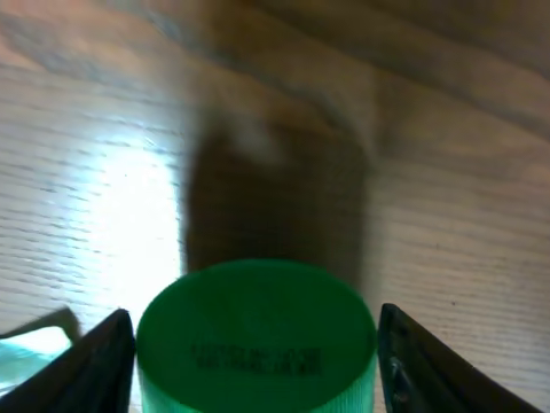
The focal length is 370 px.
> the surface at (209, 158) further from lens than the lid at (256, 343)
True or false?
true
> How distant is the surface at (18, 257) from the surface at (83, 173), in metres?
Looks like 0.04 m.
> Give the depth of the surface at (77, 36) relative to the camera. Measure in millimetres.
Looks like 99 mm.
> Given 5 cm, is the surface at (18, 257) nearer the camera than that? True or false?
false
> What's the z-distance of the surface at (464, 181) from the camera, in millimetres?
The depth is 129 mm.
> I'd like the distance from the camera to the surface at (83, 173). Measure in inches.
The depth is 5 in.
